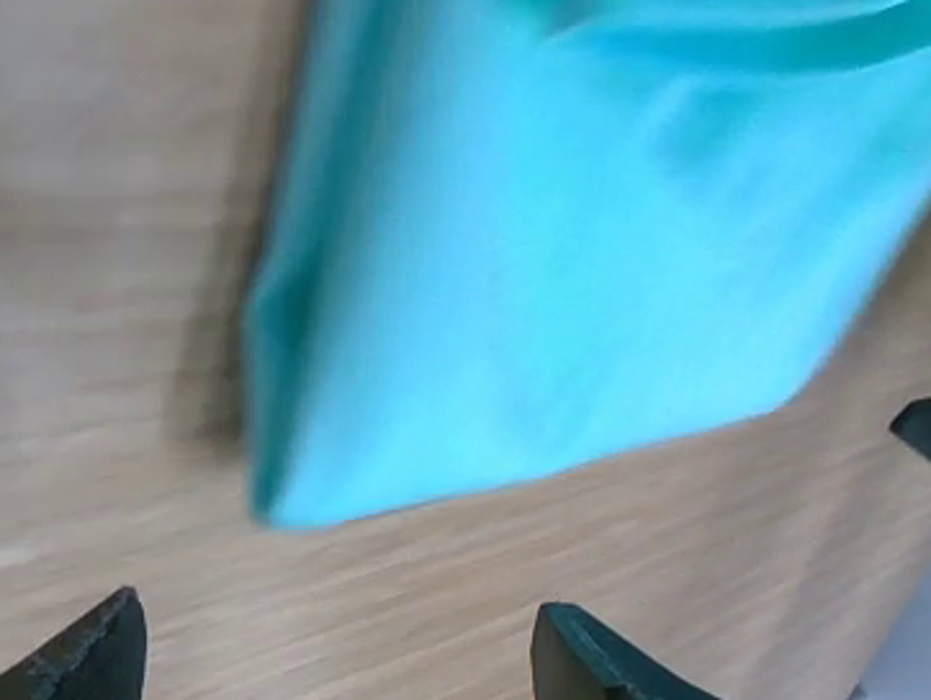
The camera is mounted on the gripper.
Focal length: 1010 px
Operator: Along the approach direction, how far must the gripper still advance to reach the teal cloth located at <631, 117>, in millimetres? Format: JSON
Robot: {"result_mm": 97}
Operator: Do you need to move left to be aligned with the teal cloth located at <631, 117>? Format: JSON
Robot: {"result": false}
